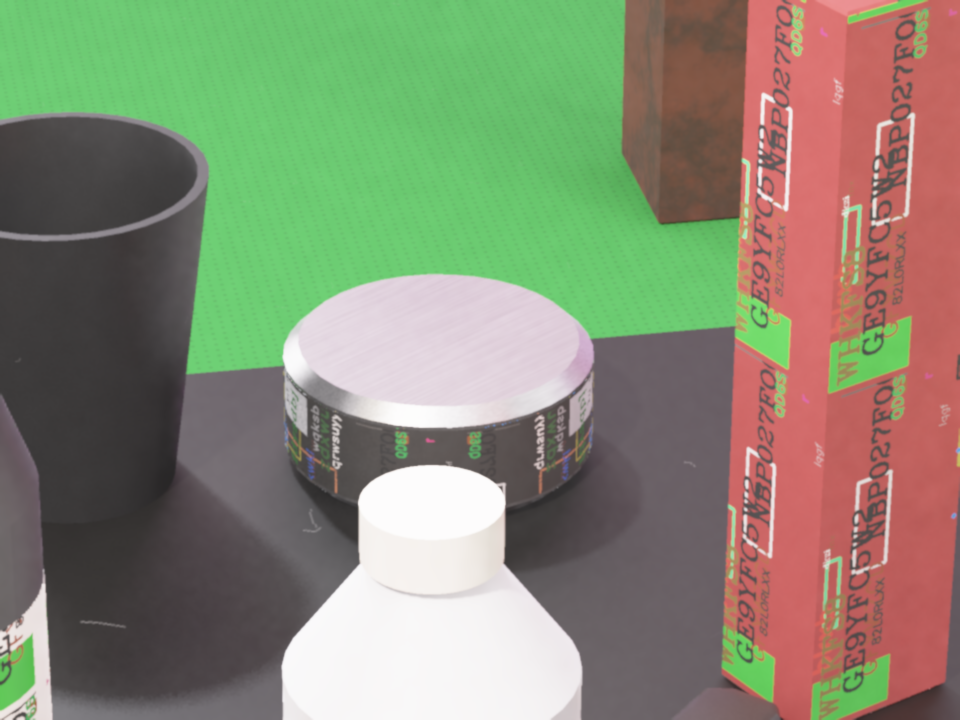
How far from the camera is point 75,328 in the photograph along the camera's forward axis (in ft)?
3.415

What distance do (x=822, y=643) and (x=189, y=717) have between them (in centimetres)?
15.8

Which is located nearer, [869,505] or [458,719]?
[458,719]

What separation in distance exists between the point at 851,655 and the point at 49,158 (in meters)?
0.268

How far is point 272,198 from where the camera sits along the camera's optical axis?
3415 millimetres

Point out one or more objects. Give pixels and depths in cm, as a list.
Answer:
- cup (98,303): 103.8 cm

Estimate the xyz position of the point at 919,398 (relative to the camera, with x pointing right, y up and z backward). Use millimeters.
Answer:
(105, -9, -961)

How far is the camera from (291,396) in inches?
42.88

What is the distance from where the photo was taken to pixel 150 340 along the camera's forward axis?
41.53 inches

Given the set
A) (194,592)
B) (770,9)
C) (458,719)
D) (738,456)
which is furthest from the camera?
(194,592)

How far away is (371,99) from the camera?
11.790 ft

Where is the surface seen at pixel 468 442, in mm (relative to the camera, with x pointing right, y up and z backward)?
(-3, -22, -1065)

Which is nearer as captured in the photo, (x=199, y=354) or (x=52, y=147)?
(x=52, y=147)

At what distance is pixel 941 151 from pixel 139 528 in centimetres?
26.2

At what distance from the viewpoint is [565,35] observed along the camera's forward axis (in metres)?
3.721

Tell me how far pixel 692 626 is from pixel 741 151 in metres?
2.336

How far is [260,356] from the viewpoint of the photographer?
3.165 m

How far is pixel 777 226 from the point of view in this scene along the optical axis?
94.0 cm
